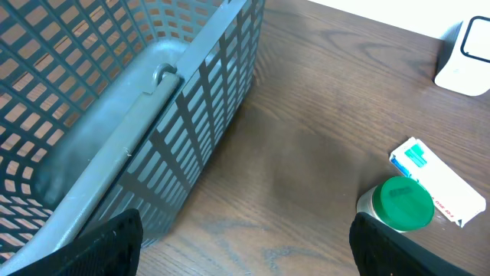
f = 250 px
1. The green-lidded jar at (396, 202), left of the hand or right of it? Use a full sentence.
From the hand's current position, the green-lidded jar at (396, 202) is to the right.
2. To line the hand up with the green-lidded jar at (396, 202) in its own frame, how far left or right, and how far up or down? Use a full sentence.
In the tool frame, pointing the fingers straight at the green-lidded jar at (396, 202) calls for a shift of 18.7 centimetres to the right and 13.4 centimetres down.
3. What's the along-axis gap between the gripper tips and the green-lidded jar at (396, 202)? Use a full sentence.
The forward offset of the green-lidded jar at (396, 202) from the gripper's fingertips along the gripper's axis is 17.0 centimetres.
